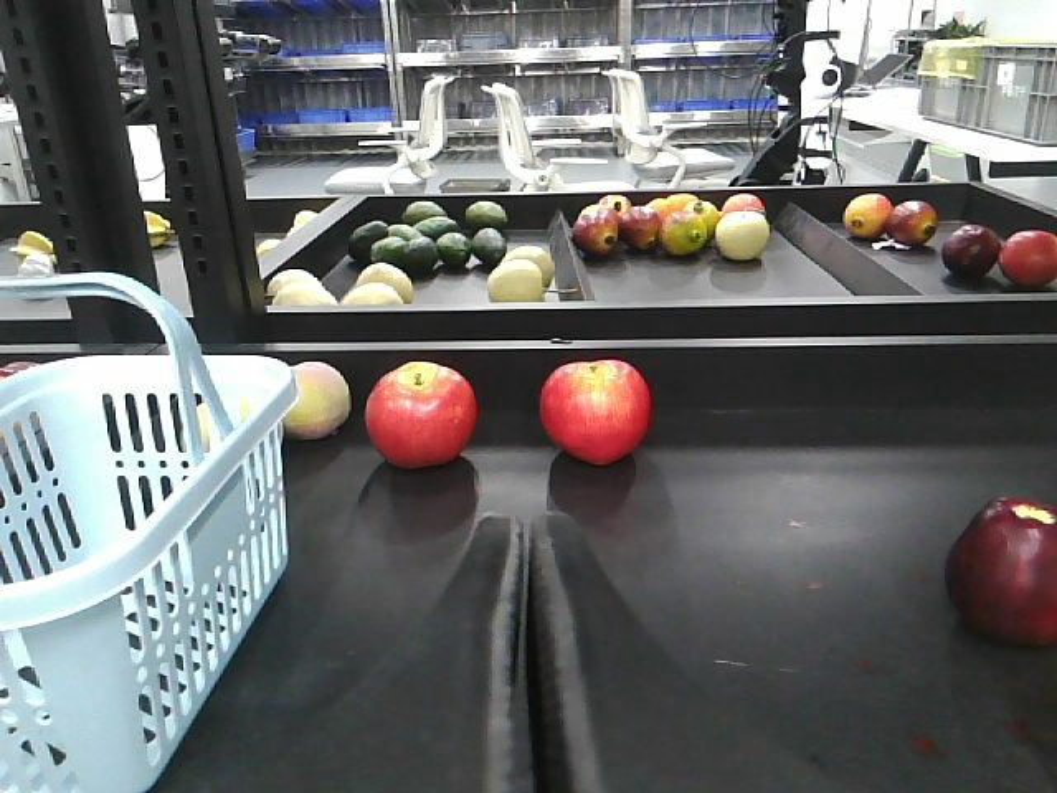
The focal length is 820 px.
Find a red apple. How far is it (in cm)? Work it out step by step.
Pixel: (420, 412)
Edges: (367, 398), (471, 432)
Apparent size = √((471 - 367)² + (432 - 398)²) = 109 px
Physical size ≈ 9.5 cm
Distance = focal length × physical size / apparent size = 820 × 9.5 / 109 = 71.5 cm
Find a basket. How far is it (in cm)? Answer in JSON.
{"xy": [144, 532], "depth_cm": 36.8}
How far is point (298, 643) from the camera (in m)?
0.526
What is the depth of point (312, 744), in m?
0.065
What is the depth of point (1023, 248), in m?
1.116
